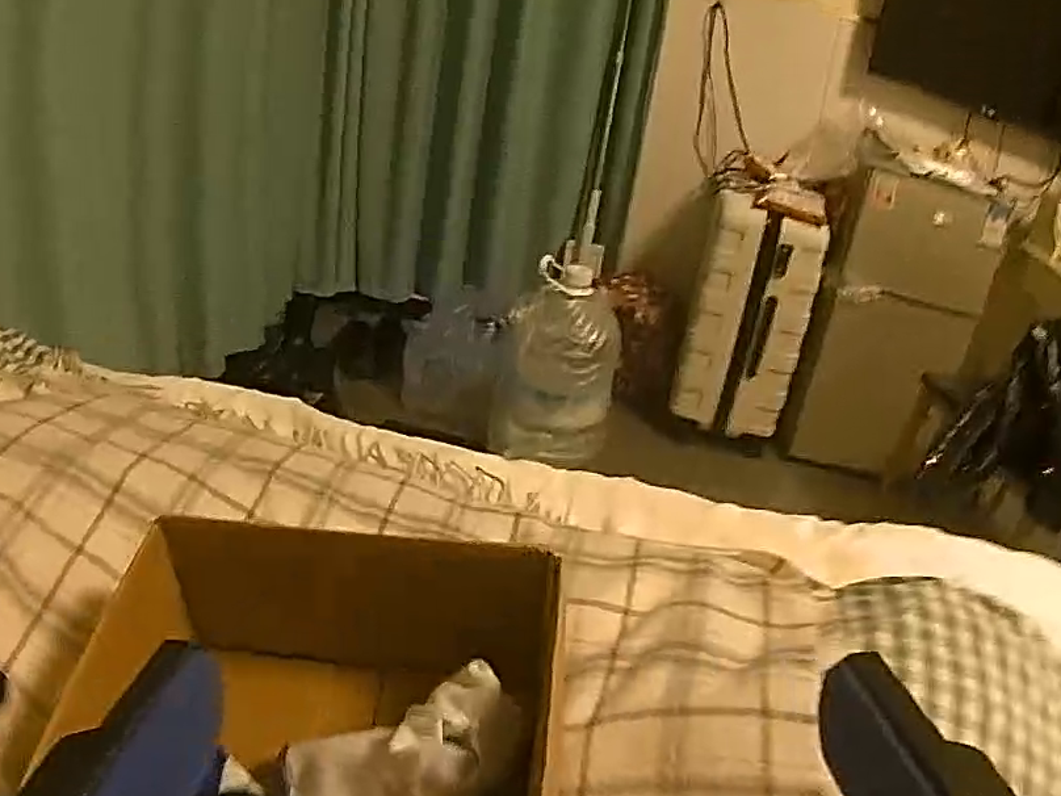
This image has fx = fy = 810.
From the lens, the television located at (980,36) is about 174 centimeters away.
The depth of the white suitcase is 185 centimeters.
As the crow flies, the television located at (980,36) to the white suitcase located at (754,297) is 101 centimeters.
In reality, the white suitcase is 28 centimeters wide.
